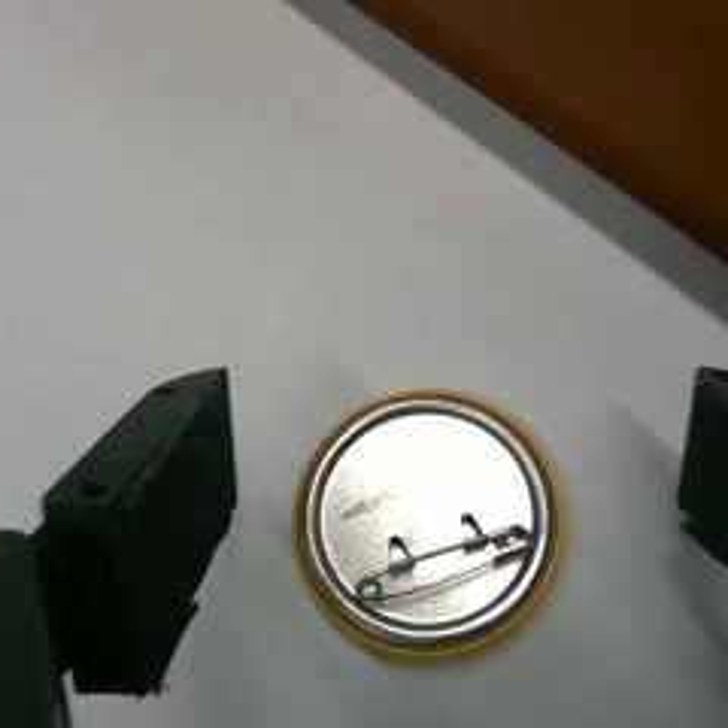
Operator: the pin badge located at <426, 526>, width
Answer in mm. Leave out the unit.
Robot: 41
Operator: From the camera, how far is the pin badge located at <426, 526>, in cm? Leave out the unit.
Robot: 10.6
